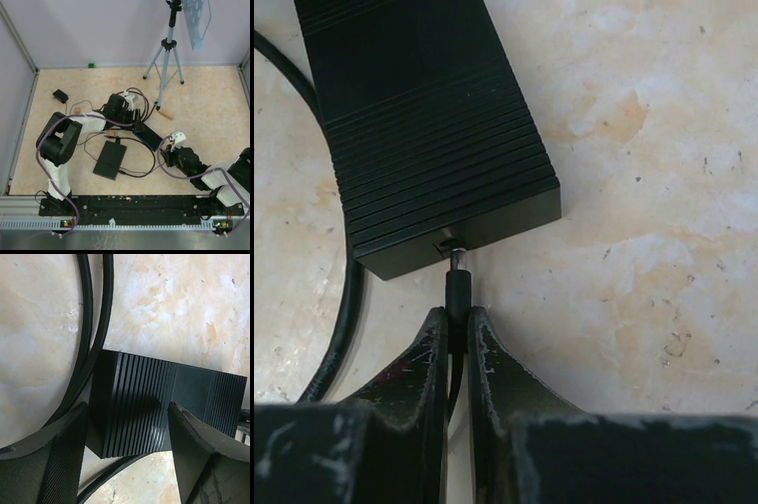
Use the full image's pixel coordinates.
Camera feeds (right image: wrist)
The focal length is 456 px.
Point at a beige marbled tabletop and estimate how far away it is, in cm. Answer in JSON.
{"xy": [712, 189], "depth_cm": 15.2}
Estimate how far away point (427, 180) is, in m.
0.14
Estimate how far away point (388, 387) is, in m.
0.08
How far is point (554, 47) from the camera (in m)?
0.18
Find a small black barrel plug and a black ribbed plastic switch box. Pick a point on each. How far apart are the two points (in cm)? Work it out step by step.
Small black barrel plug: at (456, 282), depth ~ 14.5 cm
Black ribbed plastic switch box: at (428, 127), depth ~ 14.6 cm
Offset in the image plane ~ 5.0 cm
Depth offset = 14.6 - 14.5 = 0.1 cm
Distance = sqrt(offset in the image plane**2 + depth offset**2) = sqrt(5.0**2 + 0.1**2) = 5.0 cm
